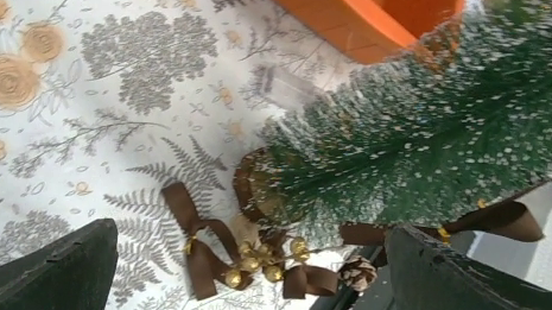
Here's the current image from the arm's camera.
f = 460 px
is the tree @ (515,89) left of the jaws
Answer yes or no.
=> No.
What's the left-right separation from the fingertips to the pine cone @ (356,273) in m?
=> 0.114 m right.
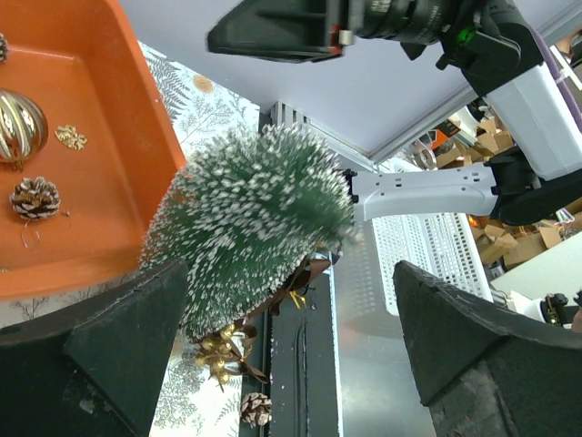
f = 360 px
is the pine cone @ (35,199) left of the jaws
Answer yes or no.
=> Yes.
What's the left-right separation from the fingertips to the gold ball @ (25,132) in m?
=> 0.278 m left.
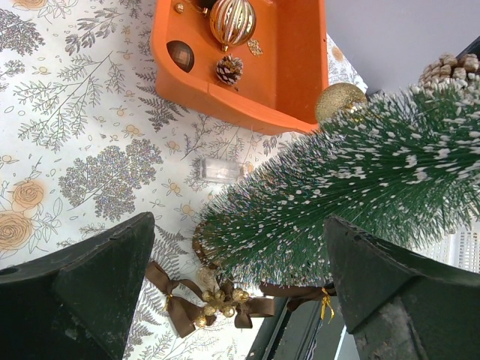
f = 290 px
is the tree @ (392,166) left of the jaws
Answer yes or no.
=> No.
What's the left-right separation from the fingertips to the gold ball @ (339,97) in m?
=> 0.072 m right.
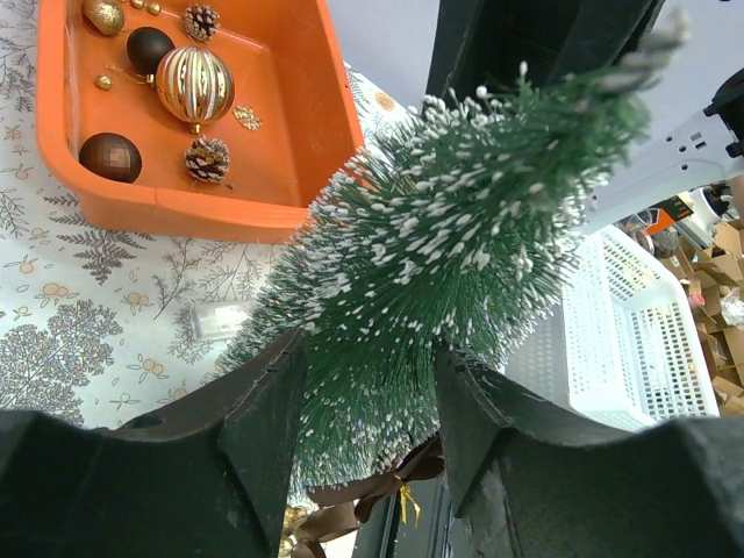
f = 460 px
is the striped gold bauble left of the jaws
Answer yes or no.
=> Yes.
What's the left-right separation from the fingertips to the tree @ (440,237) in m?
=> 0.021 m right.
